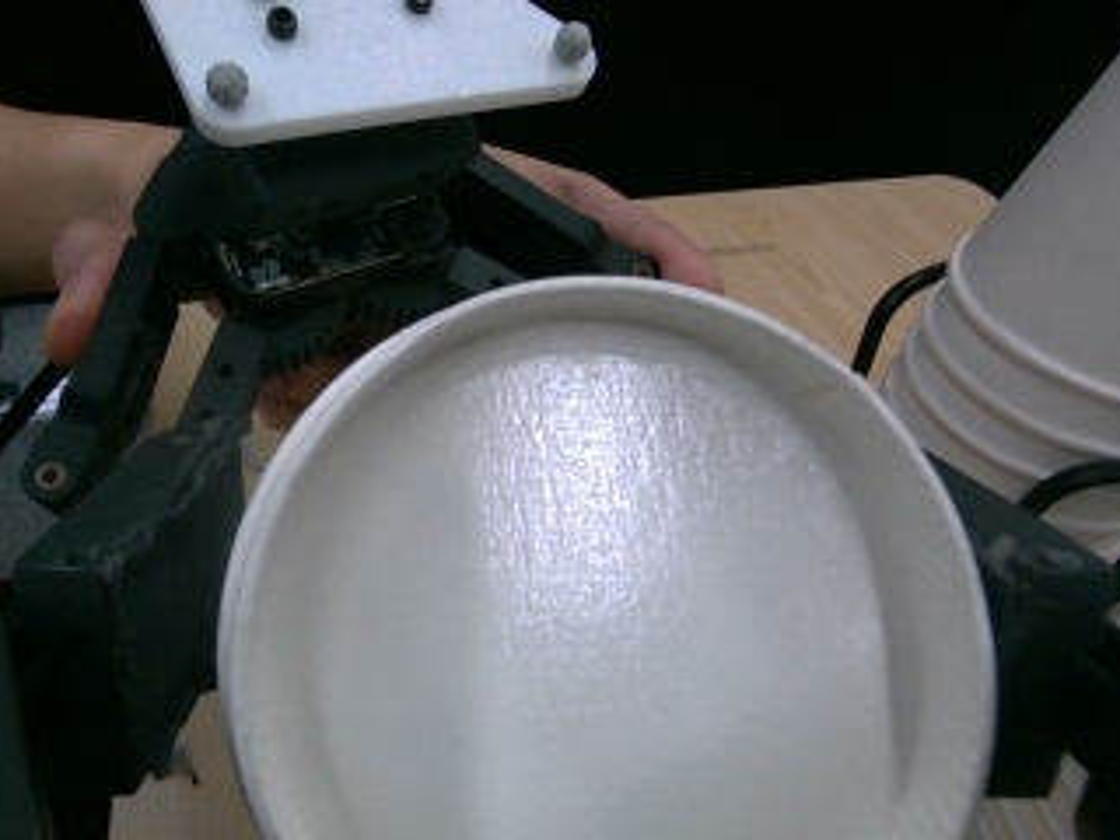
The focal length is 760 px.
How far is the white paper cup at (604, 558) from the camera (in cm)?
6.9
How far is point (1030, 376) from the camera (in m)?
0.20
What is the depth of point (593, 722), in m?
0.07
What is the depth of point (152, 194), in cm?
15.0
